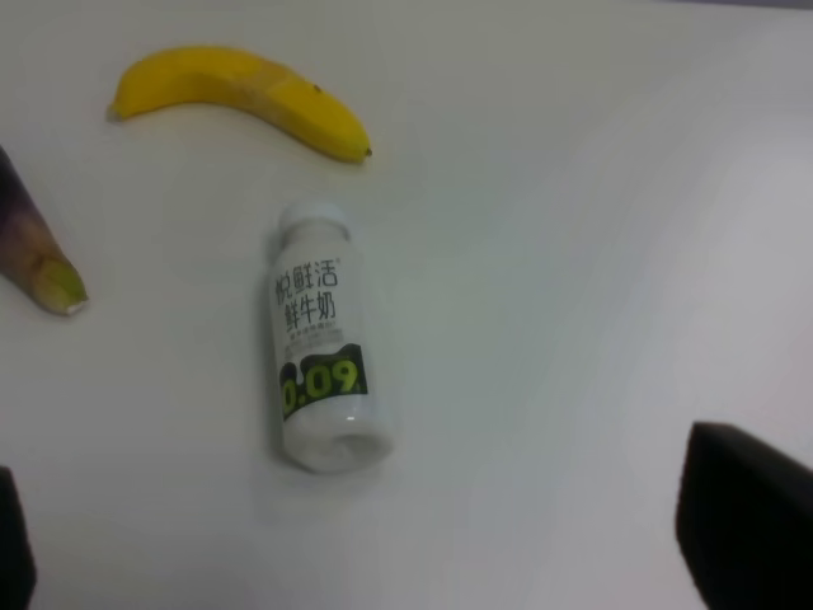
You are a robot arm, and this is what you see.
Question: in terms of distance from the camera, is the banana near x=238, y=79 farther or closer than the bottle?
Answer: farther

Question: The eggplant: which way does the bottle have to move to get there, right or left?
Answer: left

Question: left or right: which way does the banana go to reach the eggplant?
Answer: left

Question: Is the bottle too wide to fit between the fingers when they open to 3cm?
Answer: Yes.

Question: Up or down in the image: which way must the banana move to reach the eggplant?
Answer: down

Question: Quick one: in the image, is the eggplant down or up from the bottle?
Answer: up

